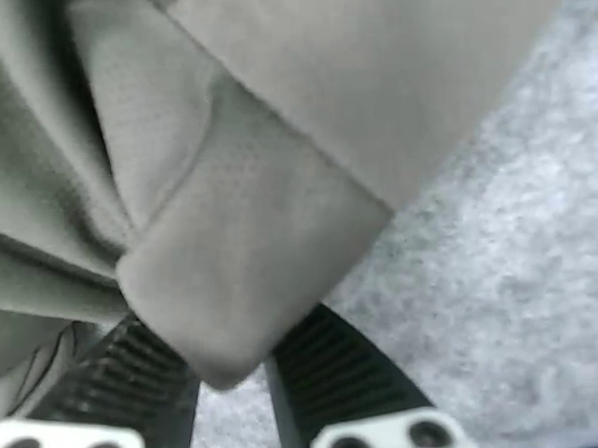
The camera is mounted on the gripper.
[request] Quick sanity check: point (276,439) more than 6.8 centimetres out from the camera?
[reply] yes
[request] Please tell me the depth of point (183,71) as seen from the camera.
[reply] Looks like 8.1 centimetres.
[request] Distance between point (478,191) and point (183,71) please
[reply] 5.4 centimetres
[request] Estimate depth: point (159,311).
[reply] 9.2 centimetres from the camera.
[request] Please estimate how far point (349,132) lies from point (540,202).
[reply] Somewhere around 3.6 centimetres.
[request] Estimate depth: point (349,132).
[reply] It's roughly 8.1 centimetres from the lens.
